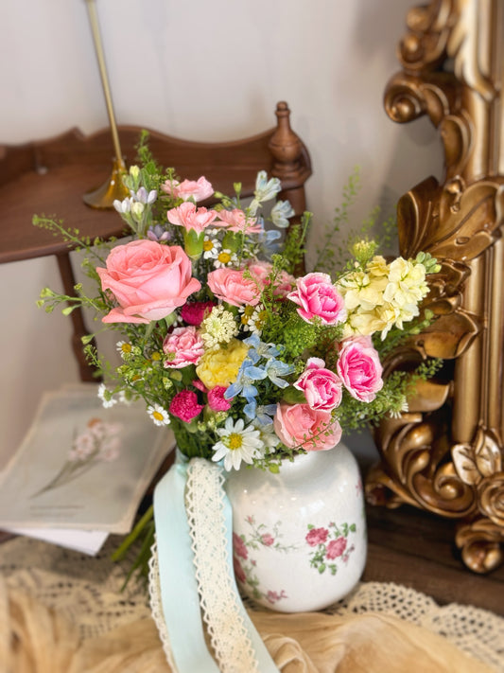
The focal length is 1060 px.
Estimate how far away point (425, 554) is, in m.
0.980
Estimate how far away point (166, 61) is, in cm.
99.9
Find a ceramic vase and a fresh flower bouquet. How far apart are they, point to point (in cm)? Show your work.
Ceramic vase: at (299, 531), depth ~ 86.2 cm
Fresh flower bouquet: at (244, 321), depth ~ 79.6 cm
Difference in the image plane ~ 17.5 cm
Depth difference = 86.2 - 79.6 = 6.6 cm
Total distance = sqrt(difference in the image plane**2 + depth difference**2) = sqrt(17.5**2 + 6.6**2) = 18.7 cm
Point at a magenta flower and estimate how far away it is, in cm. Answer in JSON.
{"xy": [318, 299], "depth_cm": 75.4}
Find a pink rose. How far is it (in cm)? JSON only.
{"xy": [147, 281], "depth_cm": 75.1}
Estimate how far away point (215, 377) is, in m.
0.787
